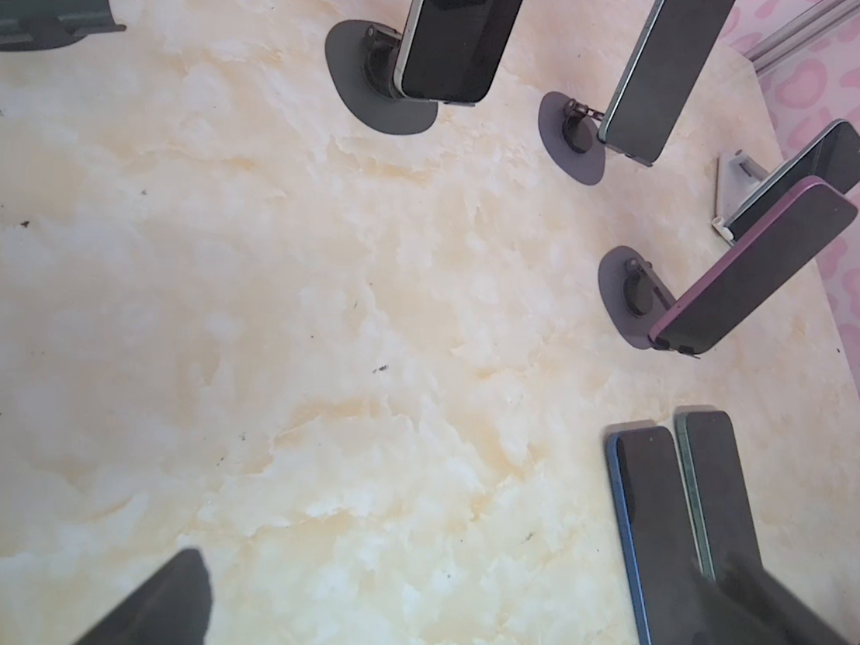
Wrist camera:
Depth aside, aligning with the round grey phone stand located at column 359, row 41 needs a move of 6.0 cm left and 6.6 cm up.
Counting only the direction the gripper points, the purple-edged phone located at column 814, row 213 is ahead of the jaw tips by 25.6 cm.
Depth-wise, along the approach, the round grey phone stand located at column 359, row 41 lies in front of the fingers by 32.4 cm.
Relative to the end effector, the purple-edged phone located at column 814, row 213 falls on the right.
